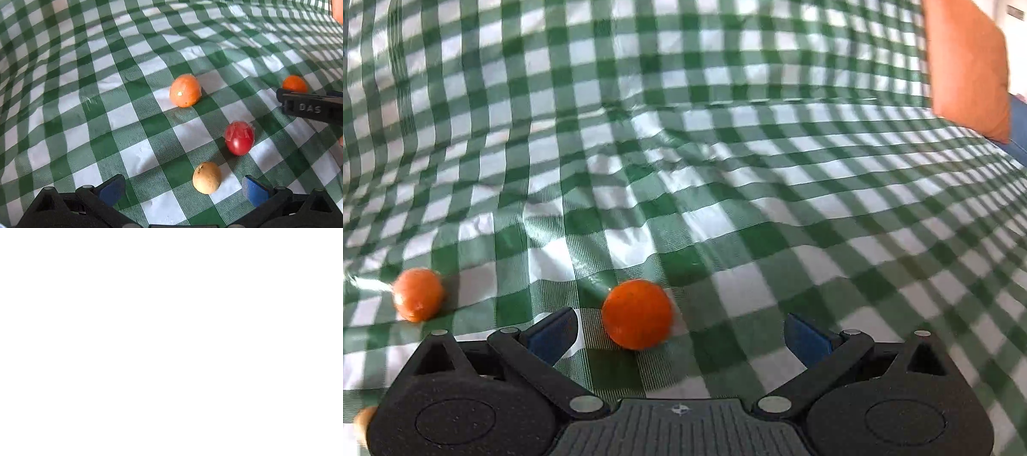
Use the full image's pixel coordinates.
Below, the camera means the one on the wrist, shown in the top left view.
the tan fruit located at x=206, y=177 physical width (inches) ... 1
